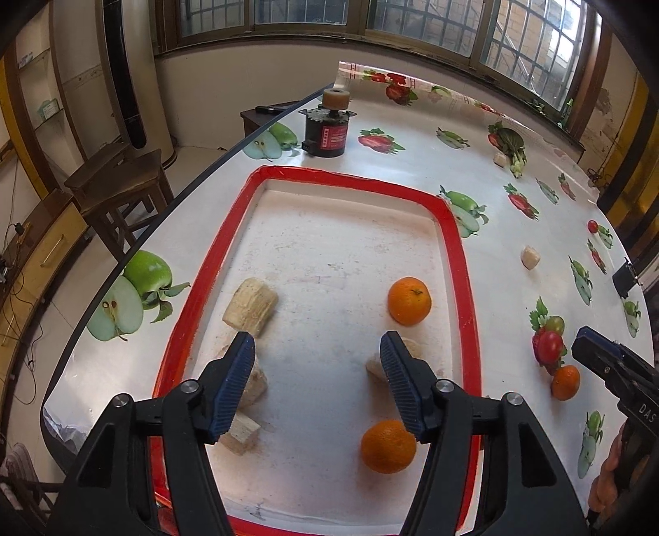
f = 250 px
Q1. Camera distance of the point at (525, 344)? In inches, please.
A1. about 7.1 in

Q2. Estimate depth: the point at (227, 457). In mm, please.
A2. about 125 mm

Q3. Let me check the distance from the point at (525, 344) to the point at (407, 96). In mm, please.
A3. about 547 mm

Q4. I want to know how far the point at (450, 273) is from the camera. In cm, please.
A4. about 21.3 cm

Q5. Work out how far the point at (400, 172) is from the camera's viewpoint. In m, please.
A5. about 0.312 m

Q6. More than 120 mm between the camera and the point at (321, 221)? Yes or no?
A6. yes

